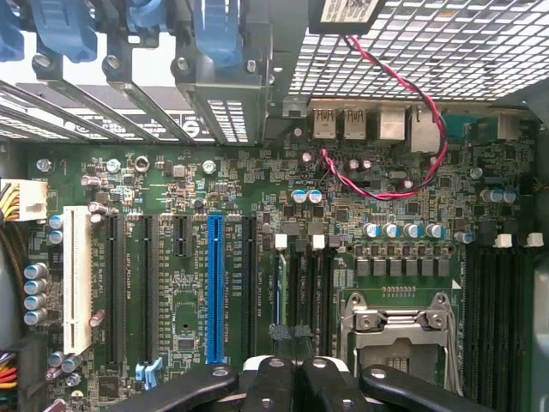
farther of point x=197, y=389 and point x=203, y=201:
Point x=203, y=201
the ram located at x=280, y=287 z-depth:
0.190 m
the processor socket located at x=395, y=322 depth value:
0.212 m
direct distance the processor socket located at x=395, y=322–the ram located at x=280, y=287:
0.081 m
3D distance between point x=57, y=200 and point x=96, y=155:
0.036 m
